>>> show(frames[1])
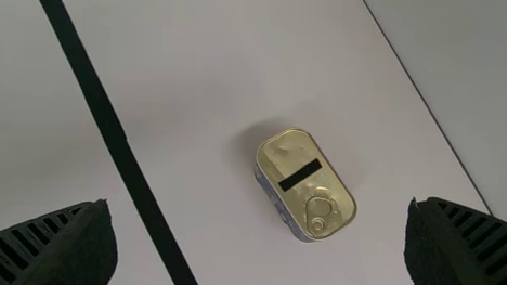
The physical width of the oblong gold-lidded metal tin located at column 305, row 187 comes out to 62 millimetres.
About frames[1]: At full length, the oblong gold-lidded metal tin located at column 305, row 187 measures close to 100 millimetres.
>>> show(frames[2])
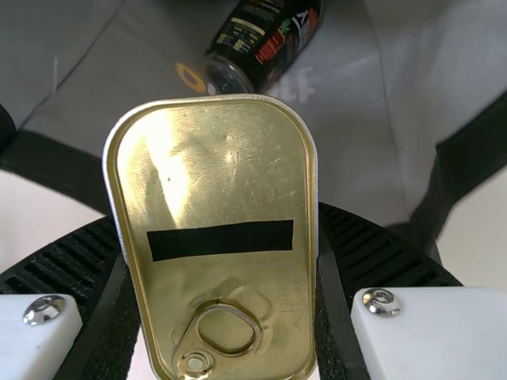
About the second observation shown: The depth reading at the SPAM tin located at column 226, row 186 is 87 millimetres.
